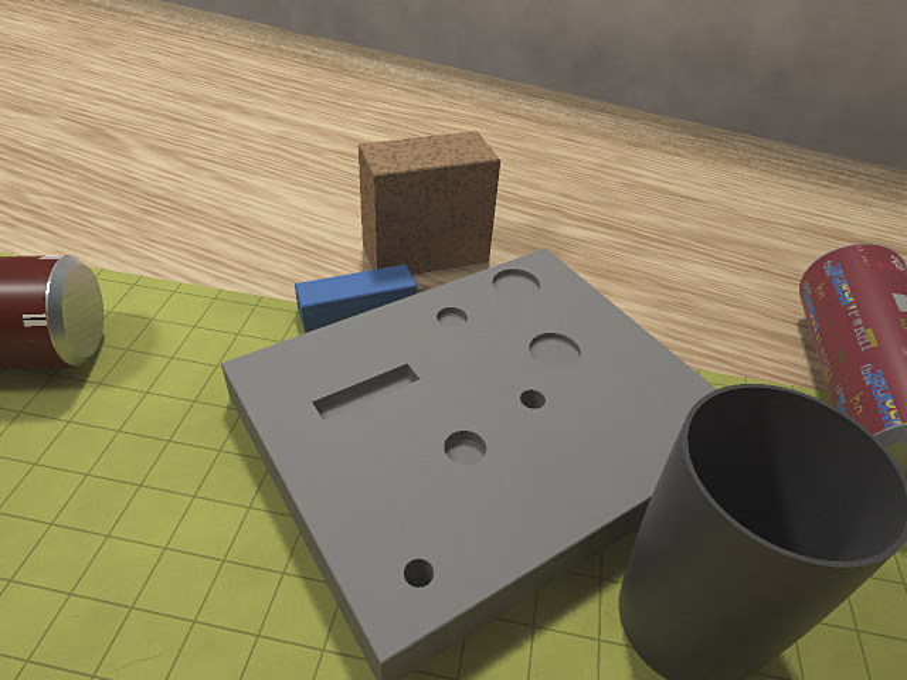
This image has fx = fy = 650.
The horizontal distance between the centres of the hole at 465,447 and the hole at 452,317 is 82 mm.
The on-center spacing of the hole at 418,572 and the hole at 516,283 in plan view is 173 mm.
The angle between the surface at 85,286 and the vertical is 0°.
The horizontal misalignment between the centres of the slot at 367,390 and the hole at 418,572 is 89 mm.
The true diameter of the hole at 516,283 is 26 mm.
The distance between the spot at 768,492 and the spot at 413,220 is 225 mm.
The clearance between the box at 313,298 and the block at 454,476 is 11 mm.
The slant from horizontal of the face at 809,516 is 88°.
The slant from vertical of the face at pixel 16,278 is 76°.
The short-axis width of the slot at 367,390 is 12 mm.
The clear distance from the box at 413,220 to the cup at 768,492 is 200 mm.
